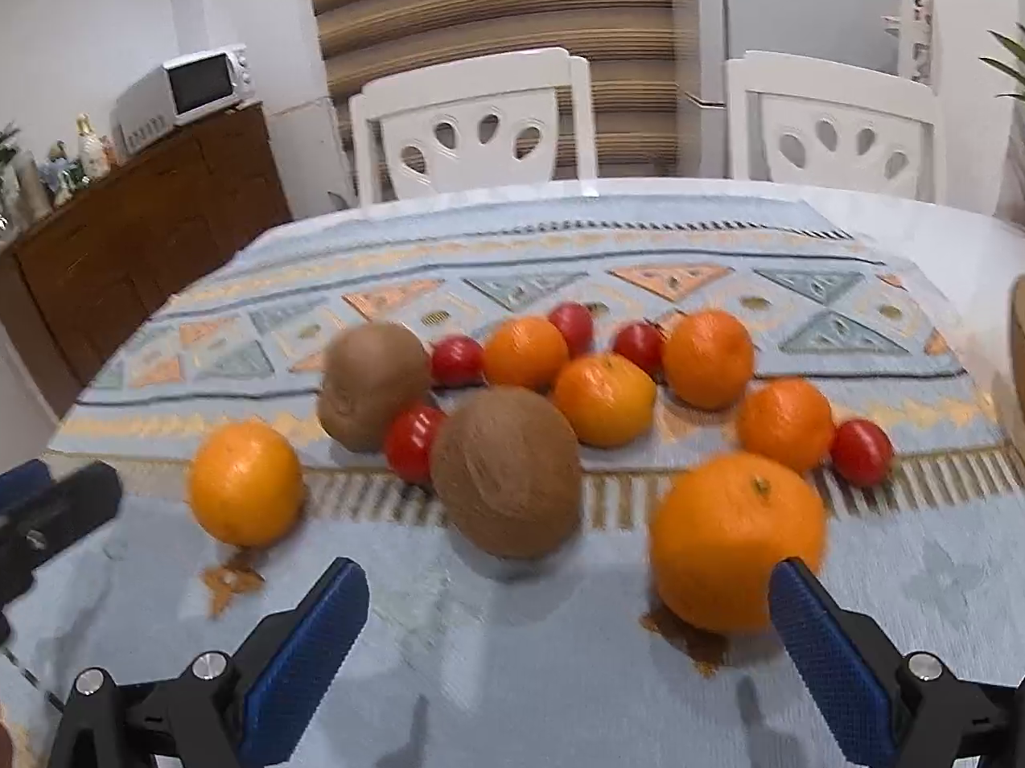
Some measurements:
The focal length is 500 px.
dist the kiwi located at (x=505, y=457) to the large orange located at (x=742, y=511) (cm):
7.6
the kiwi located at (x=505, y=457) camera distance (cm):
16.1
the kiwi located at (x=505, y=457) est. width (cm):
5.3
